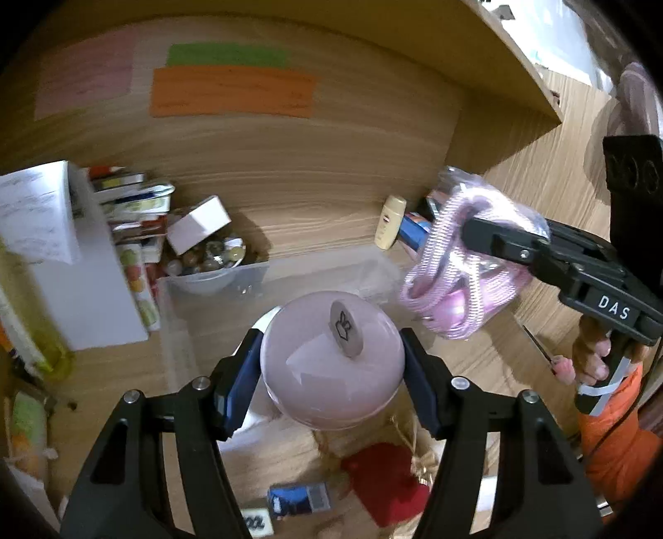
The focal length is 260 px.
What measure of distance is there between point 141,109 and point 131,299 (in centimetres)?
21.2

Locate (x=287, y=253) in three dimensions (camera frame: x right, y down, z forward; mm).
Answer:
(-74, -24, 421)

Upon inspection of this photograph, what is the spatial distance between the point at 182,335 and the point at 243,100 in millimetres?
279

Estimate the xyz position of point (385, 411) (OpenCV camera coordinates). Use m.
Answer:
(0.053, 0.143, 0.222)

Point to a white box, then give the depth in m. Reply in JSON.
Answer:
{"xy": [199, 224], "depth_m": 0.246}

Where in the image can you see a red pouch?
[385, 485]

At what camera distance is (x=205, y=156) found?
26.7 centimetres

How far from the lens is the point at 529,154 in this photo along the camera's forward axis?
0.30 metres

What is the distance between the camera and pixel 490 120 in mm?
351

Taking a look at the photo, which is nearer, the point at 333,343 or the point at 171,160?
the point at 333,343

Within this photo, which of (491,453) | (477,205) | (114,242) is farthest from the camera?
(491,453)

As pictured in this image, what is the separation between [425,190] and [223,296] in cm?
44.1

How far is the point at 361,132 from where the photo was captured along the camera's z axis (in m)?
0.35

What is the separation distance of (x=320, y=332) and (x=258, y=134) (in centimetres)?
28.8

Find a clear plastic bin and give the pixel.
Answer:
(182,315)

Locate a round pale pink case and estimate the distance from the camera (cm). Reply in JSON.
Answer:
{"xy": [332, 365], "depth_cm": 8.5}

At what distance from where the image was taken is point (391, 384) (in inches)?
3.36

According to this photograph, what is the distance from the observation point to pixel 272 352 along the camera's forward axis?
0.292 feet

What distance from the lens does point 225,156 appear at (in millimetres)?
280

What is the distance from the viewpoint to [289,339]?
91 mm

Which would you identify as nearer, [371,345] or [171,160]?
[371,345]
